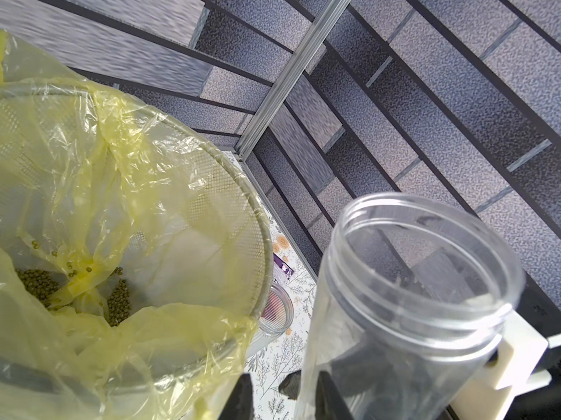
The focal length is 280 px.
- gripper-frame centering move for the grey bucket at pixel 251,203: Left 3.0 cm, then down 2.2 cm.
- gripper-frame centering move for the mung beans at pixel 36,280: Left 25.1 cm, then down 8.6 cm.
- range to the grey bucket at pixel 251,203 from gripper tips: 20.8 cm.
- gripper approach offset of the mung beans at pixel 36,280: 16.8 cm.
